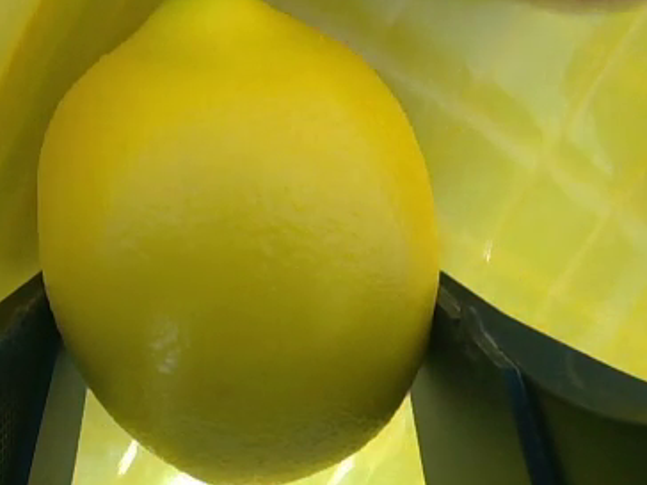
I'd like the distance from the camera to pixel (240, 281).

Around 9.6 centimeters.

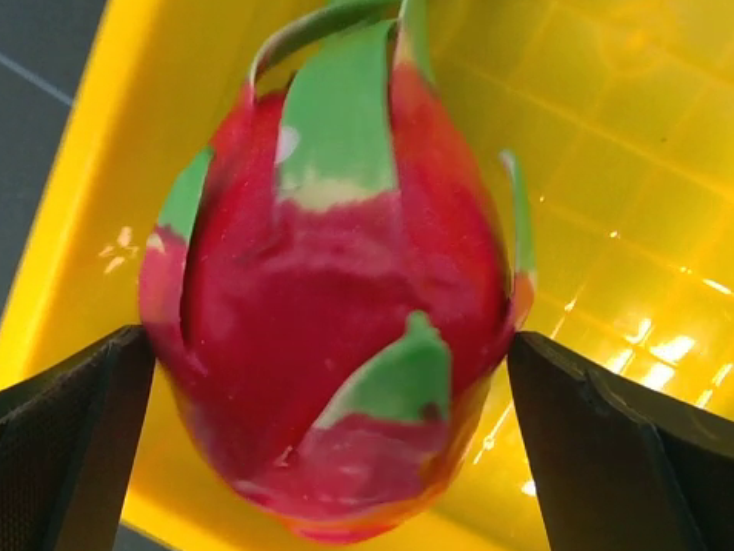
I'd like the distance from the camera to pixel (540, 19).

Around 18.2 centimeters.

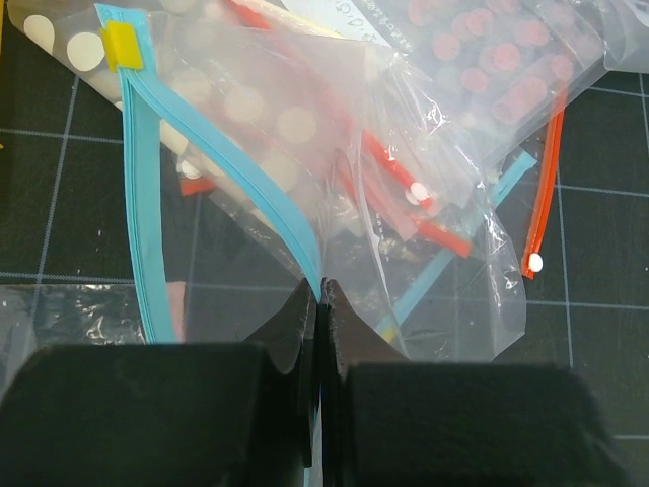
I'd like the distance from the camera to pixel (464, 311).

Around 32.6 centimeters.

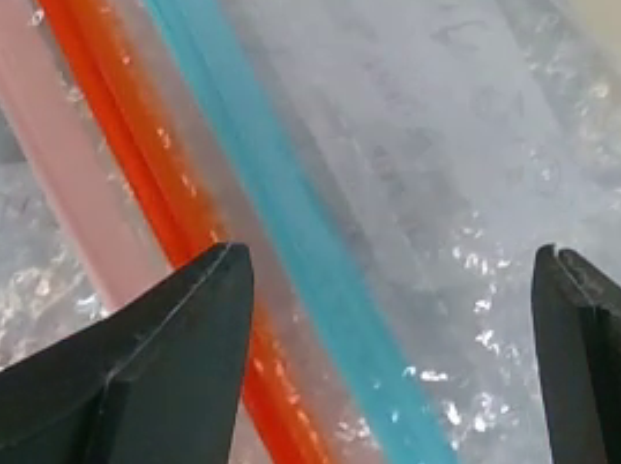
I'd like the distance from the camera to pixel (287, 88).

Around 19.0 centimeters.

